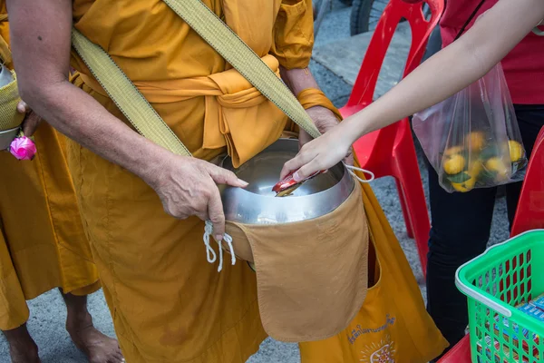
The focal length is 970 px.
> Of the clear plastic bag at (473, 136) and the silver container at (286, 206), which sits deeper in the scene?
the clear plastic bag
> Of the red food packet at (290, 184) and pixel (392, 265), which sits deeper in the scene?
pixel (392, 265)
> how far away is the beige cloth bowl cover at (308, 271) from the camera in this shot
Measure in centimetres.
around 149.3 centimetres
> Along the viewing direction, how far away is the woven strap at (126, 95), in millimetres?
around 1520 millimetres
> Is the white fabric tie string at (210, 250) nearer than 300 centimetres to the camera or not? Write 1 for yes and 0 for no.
1
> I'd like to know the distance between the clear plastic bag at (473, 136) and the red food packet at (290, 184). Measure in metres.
around 0.415 metres
